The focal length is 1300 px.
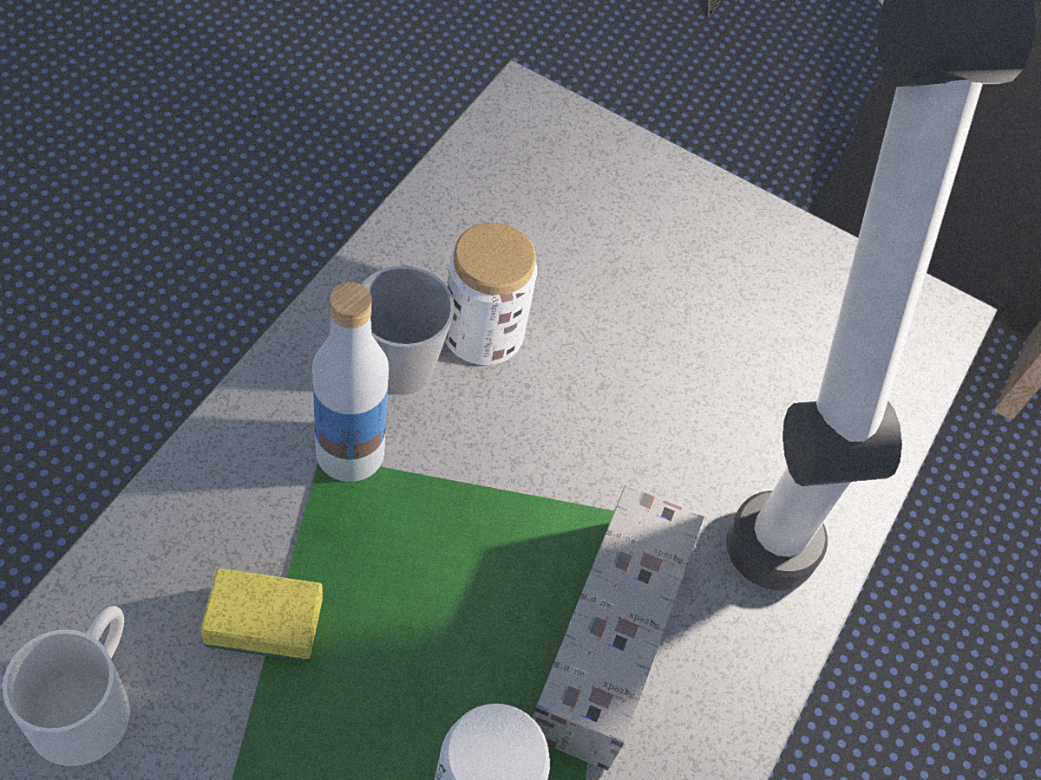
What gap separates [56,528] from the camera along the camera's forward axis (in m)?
1.868

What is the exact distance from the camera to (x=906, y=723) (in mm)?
1858

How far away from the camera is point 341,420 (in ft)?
3.423

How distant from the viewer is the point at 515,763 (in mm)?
922

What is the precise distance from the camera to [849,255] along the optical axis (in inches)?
52.60

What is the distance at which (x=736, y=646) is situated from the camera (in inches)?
43.06

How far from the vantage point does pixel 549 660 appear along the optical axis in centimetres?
106.5

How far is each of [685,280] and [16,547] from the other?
43.00 inches

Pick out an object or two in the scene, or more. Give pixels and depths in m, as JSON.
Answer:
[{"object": "jar", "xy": [490, 292], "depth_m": 1.116}, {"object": "bottle", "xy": [350, 389], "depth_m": 1.009}]

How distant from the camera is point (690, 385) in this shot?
122.8 cm

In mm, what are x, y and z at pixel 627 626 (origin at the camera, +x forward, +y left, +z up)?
(1011, -83, -184)

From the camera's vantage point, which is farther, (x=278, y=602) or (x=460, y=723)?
(x=278, y=602)

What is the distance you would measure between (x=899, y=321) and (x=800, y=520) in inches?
8.77

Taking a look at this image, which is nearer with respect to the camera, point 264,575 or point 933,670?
point 264,575

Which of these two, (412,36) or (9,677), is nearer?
(9,677)

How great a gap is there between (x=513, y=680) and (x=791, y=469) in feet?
0.924

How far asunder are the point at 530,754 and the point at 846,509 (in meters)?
0.410

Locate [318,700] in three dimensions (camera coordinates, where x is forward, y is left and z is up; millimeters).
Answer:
(1026, 159, -246)
